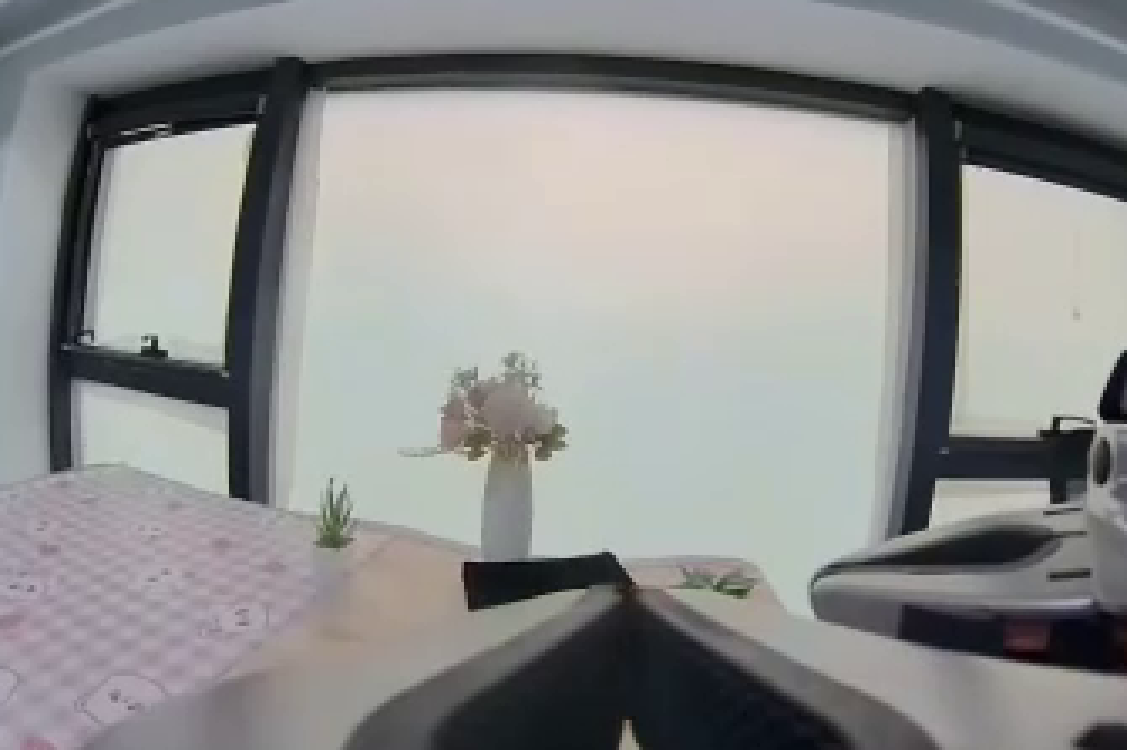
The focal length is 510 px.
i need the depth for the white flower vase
702 mm
